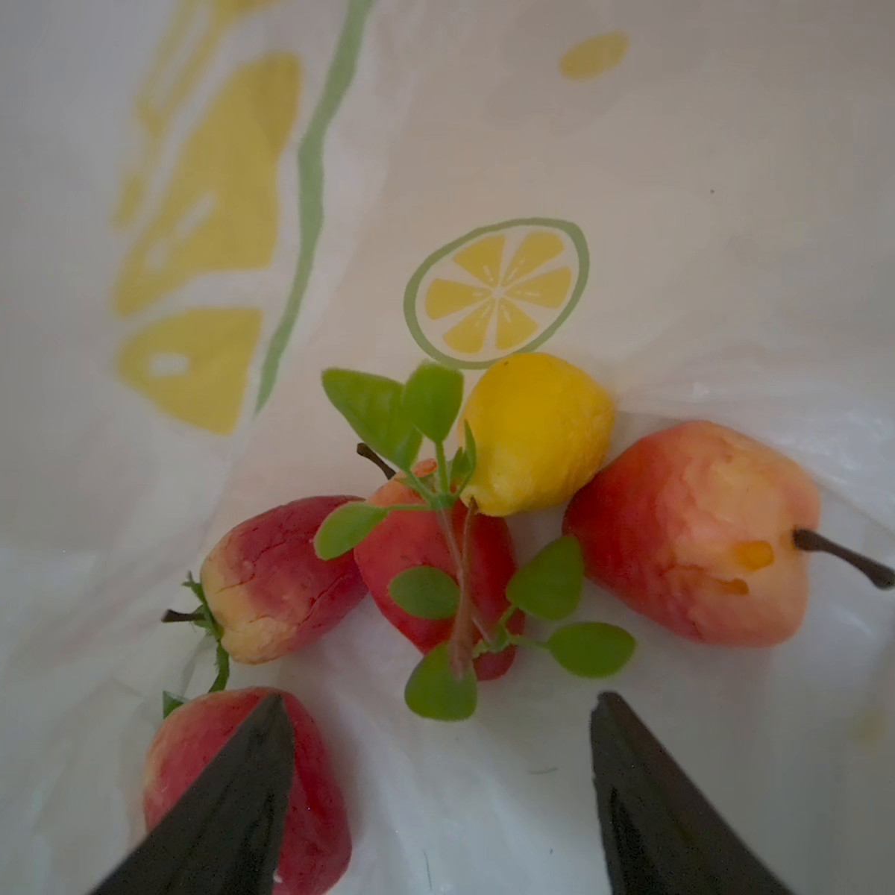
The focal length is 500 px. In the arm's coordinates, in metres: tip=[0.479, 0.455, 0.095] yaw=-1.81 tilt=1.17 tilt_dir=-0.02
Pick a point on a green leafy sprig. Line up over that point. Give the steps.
Green leafy sprig: at (424, 594)
Going straight down, the gripper lands at: (559, 767)
Error right in the picture ≈ -0.025 m
Error up in the picture ≈ 0.041 m
Picture right, in the arm's axes = (cos(yaw), sin(yaw)) = (cos(-1.81), sin(-1.81)) = (-0.237, -0.972)
Picture up, in the arm's axes = (-sin(yaw), cos(yaw)) = (0.972, -0.237)
Move = error right * picture right + error up * picture up = -0.025 * (-0.237, -0.972) + 0.041 * (0.972, -0.237) = (0.046, 0.015) m
Goal = tip + move = (0.479, 0.455) + (0.046, 0.015) = (0.525, 0.470) m
Length of the move = sqrt(0.046^2 + 0.015^2) = 0.048 m
Lined up already (within 0.02 m)? 0.048 >= 0.02, so no
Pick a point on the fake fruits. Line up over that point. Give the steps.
Fake fruits: at (693, 534)
Going straight down, the gripper lands at: (559, 767)
Error right in the picture ≈ 0.054 m
Error up in the picture ≈ 0.042 m
Picture right, in the arm's axes = (cos(yaw), sin(yaw)) = (cos(-1.81), sin(-1.81)) = (-0.237, -0.972)
Picture up, in the arm's axes = (-sin(yaw), cos(yaw)) = (0.972, -0.237)
Move = error right * picture right + error up * picture up = 0.054 * (-0.237, -0.972) + 0.042 * (0.972, -0.237) = (0.028, -0.062) m
Goal = tip + move = (0.479, 0.455) + (0.028, -0.062) = (0.507, 0.393) m
Length of the move = sqrt(0.028^2 + (-0.062)^2) = 0.068 m
Lined up already (within 0.02 m)? 0.068 >= 0.02, so no
